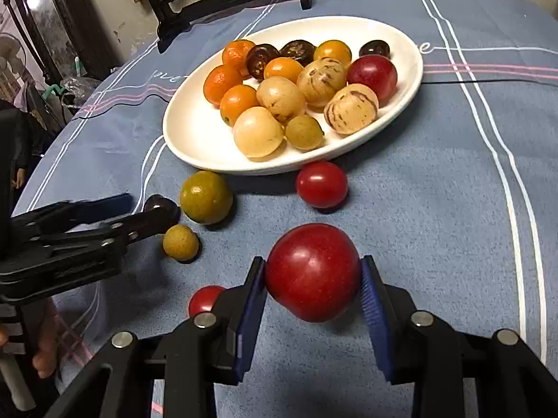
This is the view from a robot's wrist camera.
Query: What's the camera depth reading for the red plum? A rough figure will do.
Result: 103 millimetres
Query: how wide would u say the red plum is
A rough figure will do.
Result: 38 millimetres
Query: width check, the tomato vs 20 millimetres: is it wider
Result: yes
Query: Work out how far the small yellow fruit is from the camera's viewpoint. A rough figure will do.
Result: 179 millimetres
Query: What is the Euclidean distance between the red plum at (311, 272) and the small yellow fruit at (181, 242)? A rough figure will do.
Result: 117 millimetres
